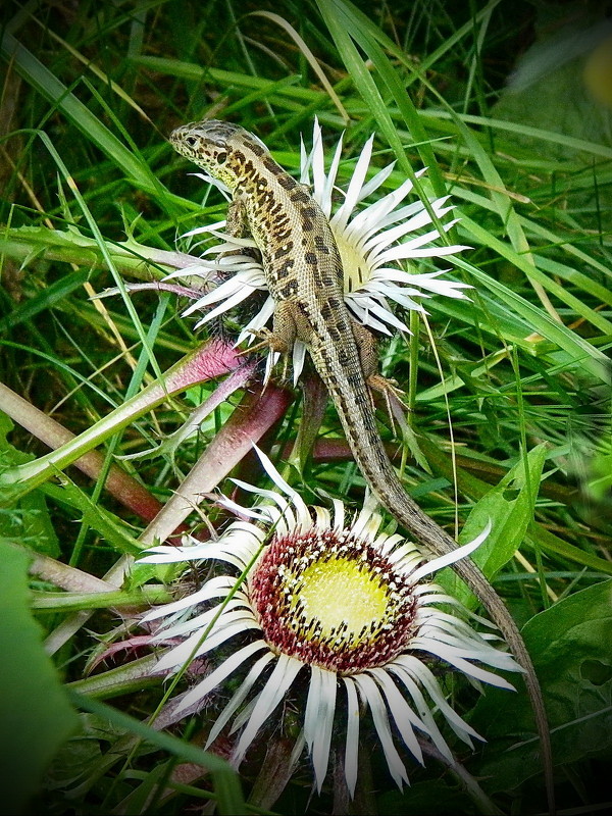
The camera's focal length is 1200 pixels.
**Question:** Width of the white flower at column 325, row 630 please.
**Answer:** The real width of the white flower at column 325, row 630 is roughly 7.3 cm.

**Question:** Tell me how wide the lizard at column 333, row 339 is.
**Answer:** The real width of the lizard at column 333, row 339 is roughly 1.7 cm.

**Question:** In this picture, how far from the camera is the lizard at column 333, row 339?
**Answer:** Measured from the camera, the lizard at column 333, row 339 is 25.5 cm away.

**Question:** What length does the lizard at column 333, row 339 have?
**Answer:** The overall length of the lizard at column 333, row 339 works out to 16.6 cm.

